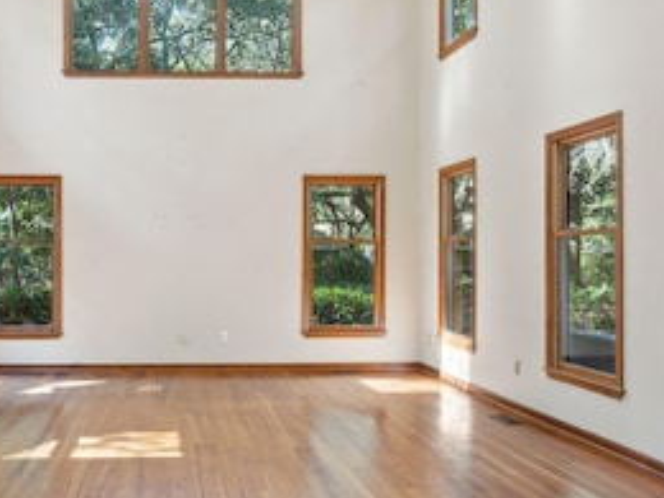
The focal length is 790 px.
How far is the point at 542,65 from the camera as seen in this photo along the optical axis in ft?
20.1

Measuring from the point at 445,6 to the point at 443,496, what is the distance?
5.56 meters

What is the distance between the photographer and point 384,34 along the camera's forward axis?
8.81 meters

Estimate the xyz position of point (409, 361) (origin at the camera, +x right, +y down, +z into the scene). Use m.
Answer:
(0.78, 1.22, 8.79)

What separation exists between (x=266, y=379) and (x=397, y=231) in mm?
2155

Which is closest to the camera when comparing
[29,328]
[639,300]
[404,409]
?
[639,300]

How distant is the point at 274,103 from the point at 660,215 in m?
4.66

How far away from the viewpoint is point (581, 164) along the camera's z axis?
18.9ft

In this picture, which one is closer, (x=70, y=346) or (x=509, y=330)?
(x=509, y=330)

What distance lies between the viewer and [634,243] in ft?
16.5

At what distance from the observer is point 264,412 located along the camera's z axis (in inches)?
245

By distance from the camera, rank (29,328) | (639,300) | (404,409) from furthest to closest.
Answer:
(29,328), (404,409), (639,300)

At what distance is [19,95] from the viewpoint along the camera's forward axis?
312 inches

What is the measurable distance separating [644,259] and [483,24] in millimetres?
3046

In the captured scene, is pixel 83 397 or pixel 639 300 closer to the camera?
pixel 639 300

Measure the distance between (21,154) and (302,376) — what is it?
3789 millimetres

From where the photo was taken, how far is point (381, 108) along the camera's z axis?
8774mm

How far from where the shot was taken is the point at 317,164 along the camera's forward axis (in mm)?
8599

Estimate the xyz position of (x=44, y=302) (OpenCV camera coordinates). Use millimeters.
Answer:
(-3075, 572, 7983)

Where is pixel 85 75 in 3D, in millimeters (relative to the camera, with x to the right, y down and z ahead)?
(-2633, -1853, 8069)

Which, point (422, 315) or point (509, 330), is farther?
point (422, 315)

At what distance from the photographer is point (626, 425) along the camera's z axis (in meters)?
5.04

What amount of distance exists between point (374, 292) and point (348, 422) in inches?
118
